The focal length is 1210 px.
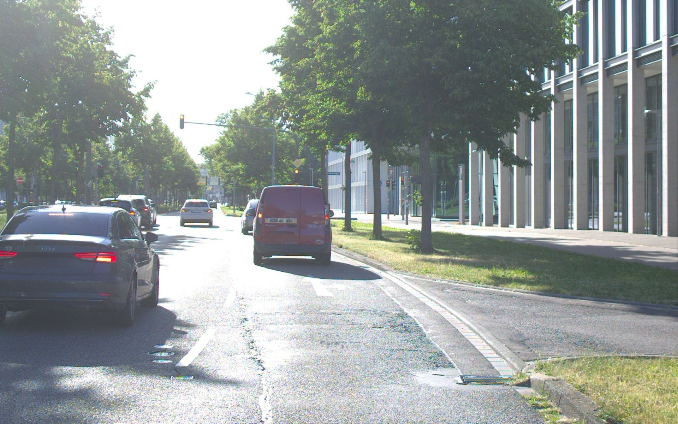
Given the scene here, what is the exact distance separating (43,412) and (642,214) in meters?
41.7

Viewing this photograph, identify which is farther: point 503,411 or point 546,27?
point 546,27

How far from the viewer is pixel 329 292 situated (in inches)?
771

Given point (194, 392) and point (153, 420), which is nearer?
point (153, 420)

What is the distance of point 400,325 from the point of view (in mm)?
14989

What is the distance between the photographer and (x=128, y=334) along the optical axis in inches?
532

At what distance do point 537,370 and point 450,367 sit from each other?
883mm

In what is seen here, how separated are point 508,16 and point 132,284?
1801 cm

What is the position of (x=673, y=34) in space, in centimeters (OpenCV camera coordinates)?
(1221, -623, 4389)

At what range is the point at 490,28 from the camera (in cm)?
2853

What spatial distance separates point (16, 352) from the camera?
1180 cm

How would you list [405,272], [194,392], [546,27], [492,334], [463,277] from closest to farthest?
[194,392] → [492,334] → [463,277] → [405,272] → [546,27]

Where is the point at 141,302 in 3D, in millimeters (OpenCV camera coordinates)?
(-2266, 1088, 14045)

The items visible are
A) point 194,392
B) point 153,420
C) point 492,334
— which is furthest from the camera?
point 492,334

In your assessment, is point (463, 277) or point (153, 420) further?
point (463, 277)

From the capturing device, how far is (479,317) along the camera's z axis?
15744mm

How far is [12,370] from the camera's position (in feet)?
34.6

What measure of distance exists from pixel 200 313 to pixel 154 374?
526 centimetres

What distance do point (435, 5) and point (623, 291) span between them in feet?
39.2

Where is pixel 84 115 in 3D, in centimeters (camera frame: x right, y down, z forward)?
(-1037, -378, 4971)

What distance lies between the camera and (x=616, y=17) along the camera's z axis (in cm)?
5111

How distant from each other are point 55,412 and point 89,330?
16.9ft

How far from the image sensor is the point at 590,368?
10855 mm
